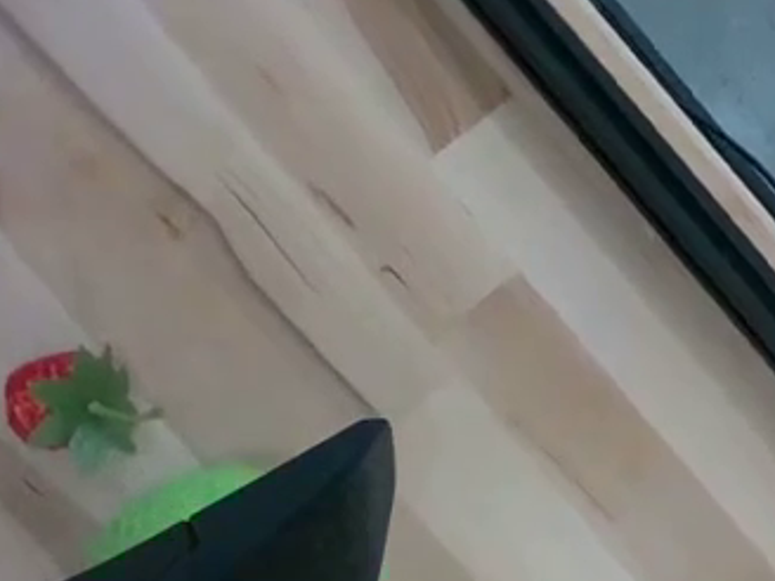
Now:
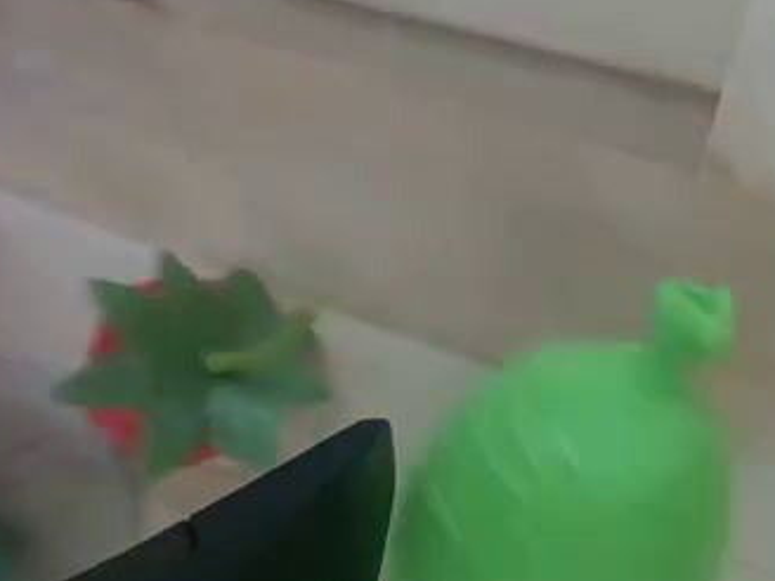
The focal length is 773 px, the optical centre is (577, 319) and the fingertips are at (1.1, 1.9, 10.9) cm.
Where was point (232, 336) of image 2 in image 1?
[108, 399]
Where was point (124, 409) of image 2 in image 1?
[41, 406]
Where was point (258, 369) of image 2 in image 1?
[112, 422]
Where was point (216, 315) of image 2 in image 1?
[109, 387]
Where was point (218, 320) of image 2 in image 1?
[108, 389]
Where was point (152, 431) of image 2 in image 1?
[44, 424]
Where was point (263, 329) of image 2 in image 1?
[122, 404]
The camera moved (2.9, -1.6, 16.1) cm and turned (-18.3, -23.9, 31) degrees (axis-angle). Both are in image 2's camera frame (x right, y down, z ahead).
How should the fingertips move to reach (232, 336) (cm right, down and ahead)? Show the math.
Same point in image 1: (108, 399)
Lens distortion: small
With the camera's turn undone = (108, 399) rotated by (18.3, 23.9, -31) degrees = (499, 283)
Shift in x = 499 - 232 = 267 px
Pixels from centre = 499 - 577 = -78 px
Depth = (focal length · move right - pixels from centre · move ahead) / shift = (773 · 2.9 - (-78) · 16.1) / 267 = (2241.7 - (-1255.8)) / 267 = 3497.5 / 267 = 13.1 cm
Right of the camera = (x - centre x) · depth / focal length = (232 - 577) · 13.1 / 773 = -5.8 cm
Down from the camera = (y - centre y) · depth / focal length = (336 - 319) · 13.1 / 773 = 0.3 cm
Offset = (right, down, depth) - fingertips = (-5.8, 0.3, 13.1) - (1.1, 1.9, 10.9) = (-6.9, -1.6, 2.2) cm
Between the fingers? no
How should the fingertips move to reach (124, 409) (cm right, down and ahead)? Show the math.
Same point in image 1: (41, 406)
Lens distortion: small
With the camera's turn undone = (41, 406) rotated by (18.3, 23.9, -31) degrees = (462, 313)
Shift in x = 462 - 124 = 338 px
Pixels from centre = 462 - 577 = -115 px
Depth = (focal length · move right - pixels from centre · move ahead) / shift = (773 · 2.9 - (-115) · 16.1) / 338 = (2241.7 - (-1851.5)) / 338 = 4093.2 / 338 = 12.1 cm
Right of the camera = (x - centre x) · depth / focal length = (124 - 577) · 12.1 / 773 = -7.1 cm
Down from the camera = (y - centre y) · depth / focal length = (409 - 319) · 12.1 / 773 = 1.4 cm
Offset = (right, down, depth) - fingertips = (-7.1, 1.4, 12.1) - (1.1, 1.9, 10.9) = (-8.2, -0.5, 1.2) cm
Between the fingers? no
